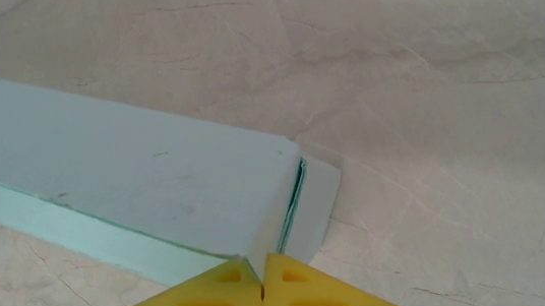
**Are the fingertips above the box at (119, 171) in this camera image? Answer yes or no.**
No.

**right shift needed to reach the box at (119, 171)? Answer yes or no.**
No.

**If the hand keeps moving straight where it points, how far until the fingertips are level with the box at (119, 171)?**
2.4 centimetres.

